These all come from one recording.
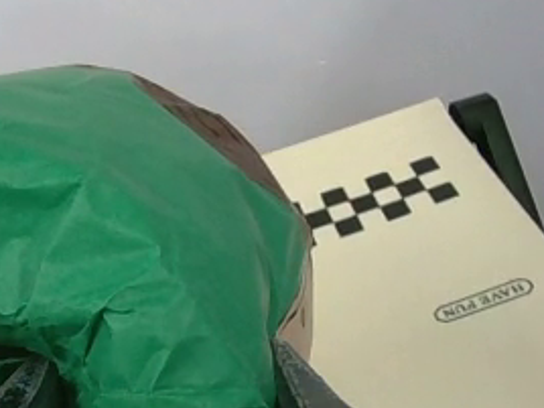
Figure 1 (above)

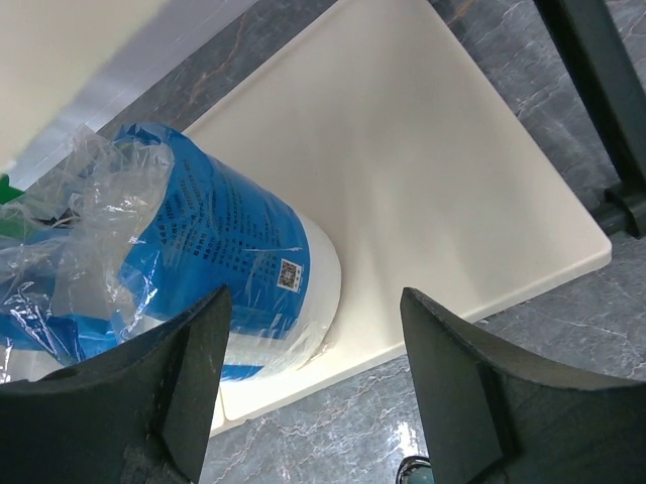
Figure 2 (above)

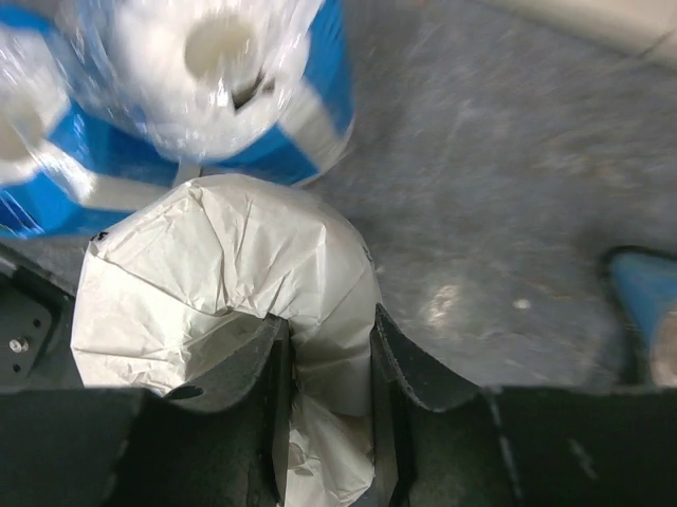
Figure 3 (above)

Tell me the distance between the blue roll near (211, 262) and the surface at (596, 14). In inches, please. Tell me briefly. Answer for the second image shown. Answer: About 6.5 inches, straight-line.
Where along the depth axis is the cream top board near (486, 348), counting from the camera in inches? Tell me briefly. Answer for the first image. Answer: The camera is 12.8 inches from the cream top board near (486, 348).
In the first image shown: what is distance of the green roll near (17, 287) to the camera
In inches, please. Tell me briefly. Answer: Its depth is about 4.1 inches.
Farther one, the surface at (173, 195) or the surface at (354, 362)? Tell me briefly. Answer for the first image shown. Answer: The surface at (354, 362) is the more distant one.
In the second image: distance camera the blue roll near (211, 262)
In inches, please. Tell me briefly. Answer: Close to 5.8 inches.
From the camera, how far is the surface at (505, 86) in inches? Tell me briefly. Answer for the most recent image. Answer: Estimated at 10.7 inches.
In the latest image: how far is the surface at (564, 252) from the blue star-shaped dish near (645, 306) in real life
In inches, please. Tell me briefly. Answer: Roughly 2.3 inches.
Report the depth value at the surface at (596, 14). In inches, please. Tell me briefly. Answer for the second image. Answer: Close to 5.5 inches.
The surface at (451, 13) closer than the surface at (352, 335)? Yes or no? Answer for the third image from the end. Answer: no
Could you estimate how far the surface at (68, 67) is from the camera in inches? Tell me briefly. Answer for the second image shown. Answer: The depth is 16.3 inches.
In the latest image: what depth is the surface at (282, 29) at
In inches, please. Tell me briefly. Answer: Its depth is about 6.4 inches.
